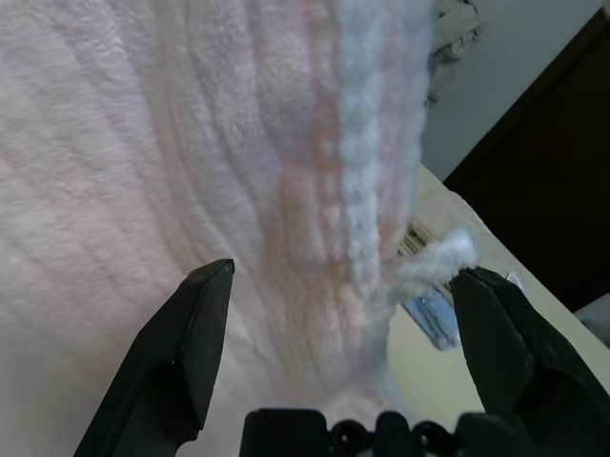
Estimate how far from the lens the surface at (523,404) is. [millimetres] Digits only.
80
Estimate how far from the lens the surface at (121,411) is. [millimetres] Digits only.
67
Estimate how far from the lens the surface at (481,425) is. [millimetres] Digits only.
62
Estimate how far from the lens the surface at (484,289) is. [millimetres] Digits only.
97
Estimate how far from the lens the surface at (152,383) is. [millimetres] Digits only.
76
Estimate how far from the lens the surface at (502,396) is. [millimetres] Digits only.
87
